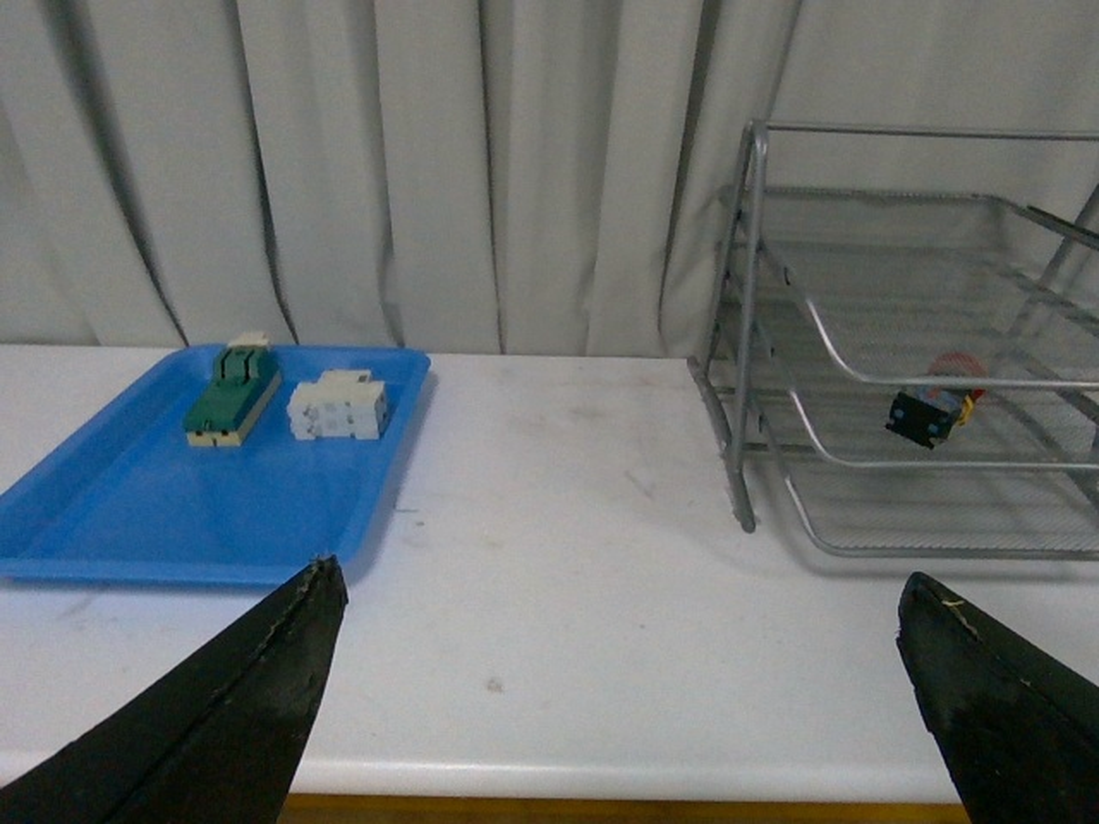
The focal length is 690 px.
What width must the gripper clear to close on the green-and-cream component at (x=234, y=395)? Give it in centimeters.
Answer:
5.4 centimeters
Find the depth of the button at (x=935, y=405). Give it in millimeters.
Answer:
501 millimeters
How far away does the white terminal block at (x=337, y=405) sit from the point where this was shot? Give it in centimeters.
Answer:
59.0 centimeters
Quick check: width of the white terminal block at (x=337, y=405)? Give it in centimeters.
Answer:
8.5 centimeters
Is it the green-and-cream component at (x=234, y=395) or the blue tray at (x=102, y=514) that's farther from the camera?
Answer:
the green-and-cream component
